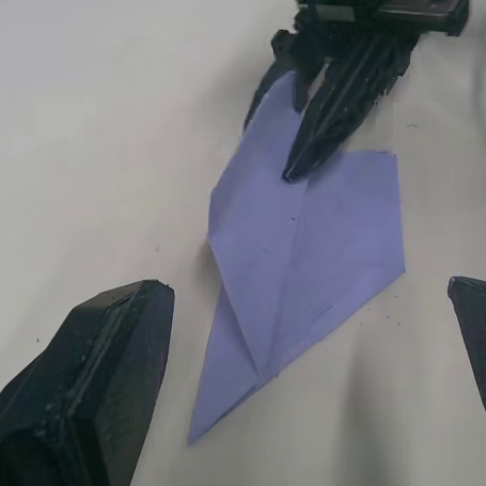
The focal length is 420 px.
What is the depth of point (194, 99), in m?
0.229
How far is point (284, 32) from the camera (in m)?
0.214
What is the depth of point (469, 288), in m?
0.092
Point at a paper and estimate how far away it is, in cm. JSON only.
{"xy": [306, 250], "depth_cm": 17.4}
